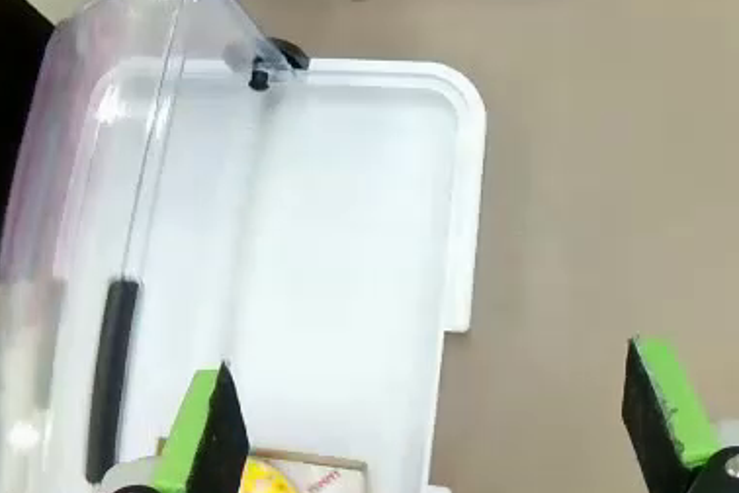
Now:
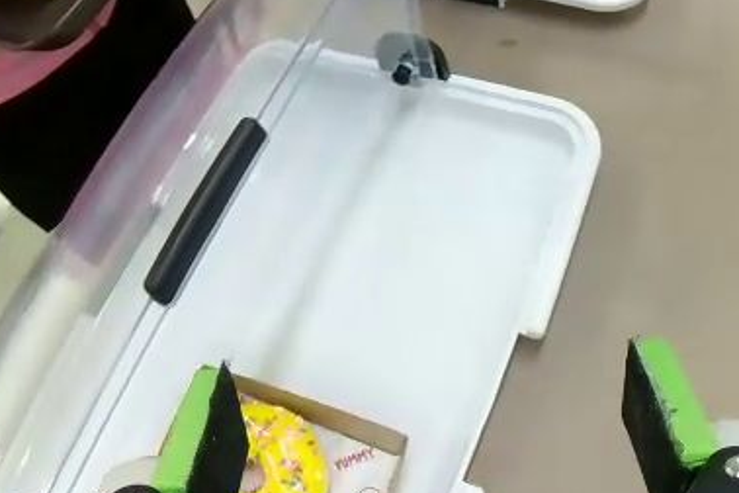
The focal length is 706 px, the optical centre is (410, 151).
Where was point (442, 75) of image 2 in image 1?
[301, 66]
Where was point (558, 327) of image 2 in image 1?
[480, 312]
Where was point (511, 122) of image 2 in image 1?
[383, 96]
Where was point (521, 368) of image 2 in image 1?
[454, 360]
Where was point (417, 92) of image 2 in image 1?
[280, 88]
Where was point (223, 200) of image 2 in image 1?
[121, 369]
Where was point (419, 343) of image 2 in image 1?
[351, 357]
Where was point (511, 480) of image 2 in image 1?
[472, 466]
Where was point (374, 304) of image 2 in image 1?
[297, 328]
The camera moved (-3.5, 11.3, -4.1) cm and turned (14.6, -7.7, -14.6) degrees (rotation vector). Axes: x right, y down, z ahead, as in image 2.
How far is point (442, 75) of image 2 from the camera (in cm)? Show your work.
In image 1: (301, 66)
Lens distortion: small
Without the rotation = (301, 66) rotated by (-14.6, 7.7, 14.6) degrees = (398, 233)
Shift in y = 233 - 75 = 158 px
Pixels from centre = 233 - 151 = 82 px
Depth = (focal length * move down - pixels from centre * move ahead) / shift = (706 * 11.3 - 82 * (-4.1)) / 158 = (7977.8 - (-336.2)) / 158 = 8314 / 158 = 52.6 cm
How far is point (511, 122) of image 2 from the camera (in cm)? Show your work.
In image 1: (383, 96)
Lens distortion: small
Without the rotation = (383, 96) rotated by (-14.6, 7.7, 14.6) degrees = (470, 283)
Shift in y = 283 - 122 = 161 px
Pixels from centre = 283 - 151 = 132 px
Depth = (focal length * move down - pixels from centre * move ahead) / shift = (706 * 11.3 - 132 * (-4.1)) / 161 = (7977.8 - (-541.2)) / 161 = 8519 / 161 = 52.9 cm
